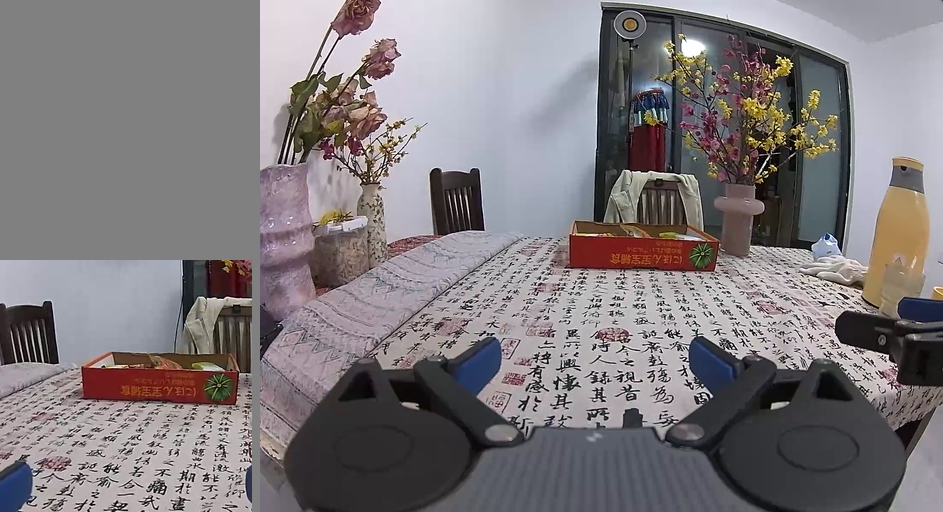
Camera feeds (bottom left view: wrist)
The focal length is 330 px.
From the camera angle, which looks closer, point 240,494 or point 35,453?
point 240,494

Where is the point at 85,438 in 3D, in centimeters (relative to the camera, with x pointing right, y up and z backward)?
(-6.2, -8.0, -49.5)

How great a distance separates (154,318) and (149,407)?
5.417 feet

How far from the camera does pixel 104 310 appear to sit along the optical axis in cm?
223.0

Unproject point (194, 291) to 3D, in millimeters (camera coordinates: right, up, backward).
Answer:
(458, 639, -2127)

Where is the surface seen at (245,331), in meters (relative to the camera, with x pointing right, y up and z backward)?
(0.587, 0.268, -1.532)

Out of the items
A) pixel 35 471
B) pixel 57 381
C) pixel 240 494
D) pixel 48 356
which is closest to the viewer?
pixel 240 494

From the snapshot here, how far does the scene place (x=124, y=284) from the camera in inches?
85.95

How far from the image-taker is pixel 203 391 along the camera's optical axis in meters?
0.635

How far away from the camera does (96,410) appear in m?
0.628

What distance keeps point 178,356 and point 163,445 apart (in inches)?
16.92

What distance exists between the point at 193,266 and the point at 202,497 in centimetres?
202.8

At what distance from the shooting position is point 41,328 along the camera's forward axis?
4.941 feet

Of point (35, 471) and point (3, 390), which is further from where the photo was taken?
point (3, 390)

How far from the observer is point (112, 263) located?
216.5cm

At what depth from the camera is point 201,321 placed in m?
1.513

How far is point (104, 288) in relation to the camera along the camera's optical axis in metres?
2.204

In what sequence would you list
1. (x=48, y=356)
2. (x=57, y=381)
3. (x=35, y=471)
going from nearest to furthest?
(x=35, y=471)
(x=57, y=381)
(x=48, y=356)

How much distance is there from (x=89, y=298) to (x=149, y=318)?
1.412ft

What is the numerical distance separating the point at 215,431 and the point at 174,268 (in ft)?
6.031

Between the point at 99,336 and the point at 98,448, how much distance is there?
185.5 centimetres

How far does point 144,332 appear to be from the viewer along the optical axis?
2.226 meters

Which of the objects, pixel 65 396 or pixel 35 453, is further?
pixel 65 396
